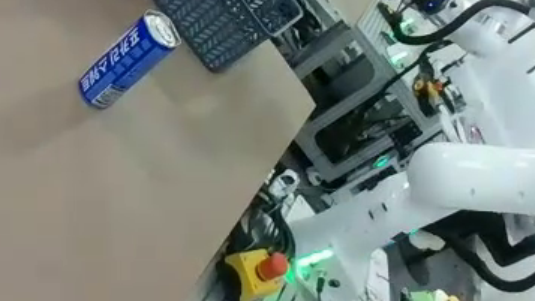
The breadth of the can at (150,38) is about 5 cm.
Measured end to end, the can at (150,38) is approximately 14 cm.
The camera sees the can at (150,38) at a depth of 57 cm.
